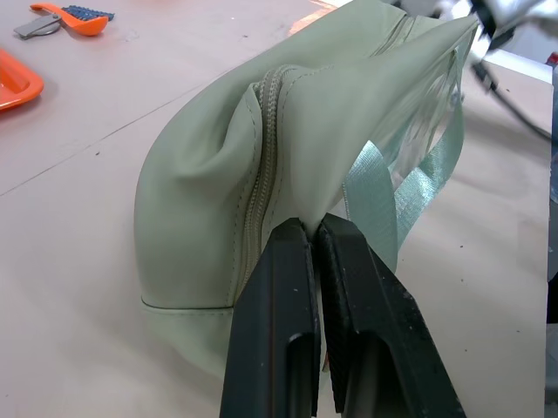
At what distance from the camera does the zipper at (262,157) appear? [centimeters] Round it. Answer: 11
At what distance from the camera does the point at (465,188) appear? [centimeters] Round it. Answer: 34
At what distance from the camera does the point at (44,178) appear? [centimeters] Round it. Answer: 26
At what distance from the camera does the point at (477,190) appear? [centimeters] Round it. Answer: 34
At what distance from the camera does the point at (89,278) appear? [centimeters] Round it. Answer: 22
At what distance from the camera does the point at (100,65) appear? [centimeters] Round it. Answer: 38
